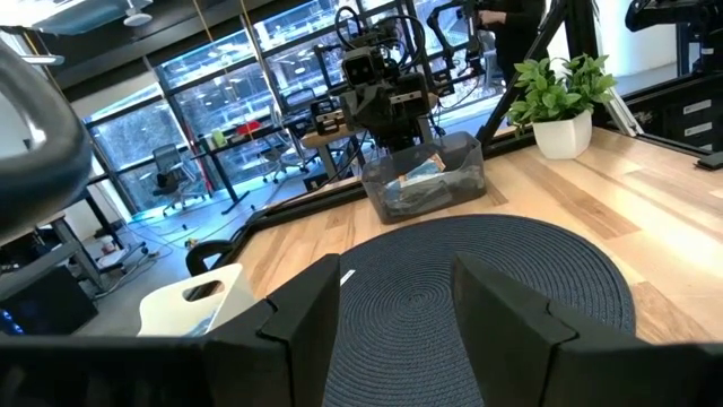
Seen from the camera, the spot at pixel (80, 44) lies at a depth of 4.16 m.
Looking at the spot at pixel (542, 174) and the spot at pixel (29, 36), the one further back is the spot at pixel (29, 36).
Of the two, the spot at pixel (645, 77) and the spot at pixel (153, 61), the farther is the spot at pixel (153, 61).
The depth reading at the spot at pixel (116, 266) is 3.49 m.
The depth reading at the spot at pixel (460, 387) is 0.28 m.
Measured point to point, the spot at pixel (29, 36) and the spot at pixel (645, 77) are 6.46 m apart.
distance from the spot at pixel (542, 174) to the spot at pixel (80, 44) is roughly 5.36 m
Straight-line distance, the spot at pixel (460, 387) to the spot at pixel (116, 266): 4.06 m.
